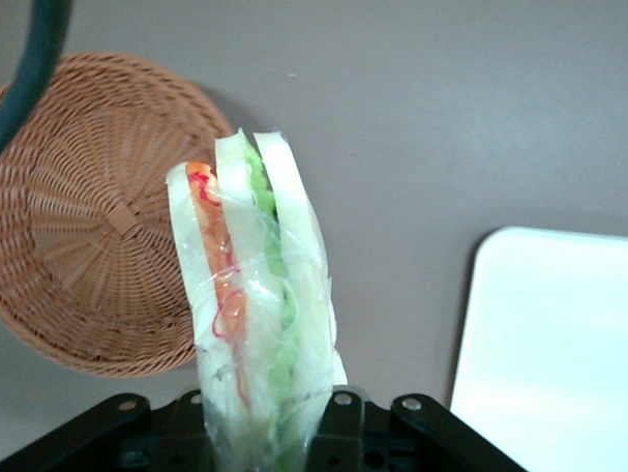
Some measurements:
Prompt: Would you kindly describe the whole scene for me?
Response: A black gripper at the bottom of the view is at a sandwich in clear plastic wrap, with layers of white bread and red and green filling. A round, reddish-brown wicker basket is on the left, and a white, flat object with rounded corners is on the right. Part of a dark teal curved object also shows in the top left corner.

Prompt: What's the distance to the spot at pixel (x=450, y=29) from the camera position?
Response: Approximately 0.357 metres.

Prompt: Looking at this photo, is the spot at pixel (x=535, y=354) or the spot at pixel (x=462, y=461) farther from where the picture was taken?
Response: I think the spot at pixel (x=535, y=354).

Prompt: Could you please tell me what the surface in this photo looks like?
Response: It is a plain, smooth grey surface.

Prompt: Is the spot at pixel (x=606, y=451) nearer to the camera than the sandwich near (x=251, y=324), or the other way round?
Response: The sandwich near (x=251, y=324).

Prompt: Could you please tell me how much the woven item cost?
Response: Sorry, the photo can't show its price.

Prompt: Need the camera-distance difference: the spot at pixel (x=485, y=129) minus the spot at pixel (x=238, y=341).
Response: 0.246 metres behind.

